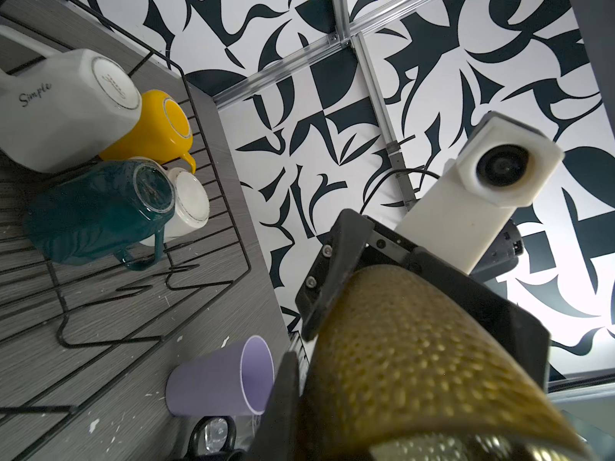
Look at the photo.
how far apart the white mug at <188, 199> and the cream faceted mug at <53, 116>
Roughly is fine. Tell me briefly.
The distance is about 6 inches.

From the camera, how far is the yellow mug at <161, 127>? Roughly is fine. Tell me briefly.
12 inches, roughly.

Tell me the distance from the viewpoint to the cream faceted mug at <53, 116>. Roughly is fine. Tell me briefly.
The depth is 9 inches.

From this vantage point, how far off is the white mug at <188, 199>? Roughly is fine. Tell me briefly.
13 inches.

